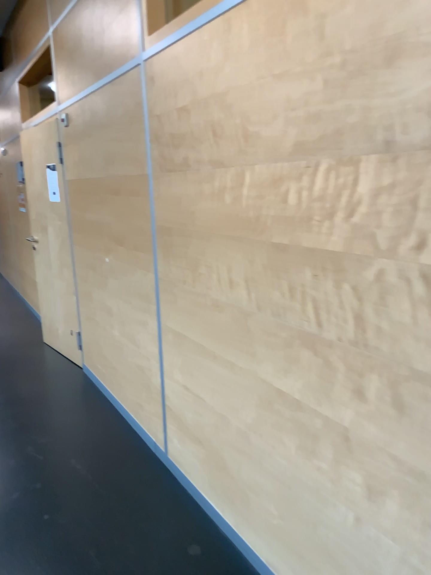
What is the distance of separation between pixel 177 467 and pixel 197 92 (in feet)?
5.98

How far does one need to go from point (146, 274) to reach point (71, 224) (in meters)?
1.39

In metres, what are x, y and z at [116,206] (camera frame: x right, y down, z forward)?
(-0.57, -0.44, 2.77)

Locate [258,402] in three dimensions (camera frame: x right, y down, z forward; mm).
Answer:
(159, 440, 1726)

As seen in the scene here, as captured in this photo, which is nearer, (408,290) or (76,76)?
(408,290)

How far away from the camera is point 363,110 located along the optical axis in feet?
3.74

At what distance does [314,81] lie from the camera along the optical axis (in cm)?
126

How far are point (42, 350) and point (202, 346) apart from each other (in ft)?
9.44

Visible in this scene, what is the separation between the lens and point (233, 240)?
172cm

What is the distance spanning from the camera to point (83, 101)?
120 inches

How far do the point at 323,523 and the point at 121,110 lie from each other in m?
2.15

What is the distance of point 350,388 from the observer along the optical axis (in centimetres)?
130

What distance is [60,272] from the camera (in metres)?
4.07

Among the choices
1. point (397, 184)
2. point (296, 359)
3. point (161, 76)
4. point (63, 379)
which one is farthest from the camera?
point (63, 379)

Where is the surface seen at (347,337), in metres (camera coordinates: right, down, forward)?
(0.36, 0.15, 1.28)

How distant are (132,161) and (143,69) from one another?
18.7 inches

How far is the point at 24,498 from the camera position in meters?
2.33

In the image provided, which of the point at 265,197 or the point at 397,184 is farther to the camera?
the point at 265,197

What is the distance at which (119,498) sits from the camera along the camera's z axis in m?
2.31

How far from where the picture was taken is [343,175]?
122 centimetres

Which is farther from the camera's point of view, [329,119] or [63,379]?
[63,379]

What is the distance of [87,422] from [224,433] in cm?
142

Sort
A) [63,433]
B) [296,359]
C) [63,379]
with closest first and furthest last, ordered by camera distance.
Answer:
[296,359] → [63,433] → [63,379]
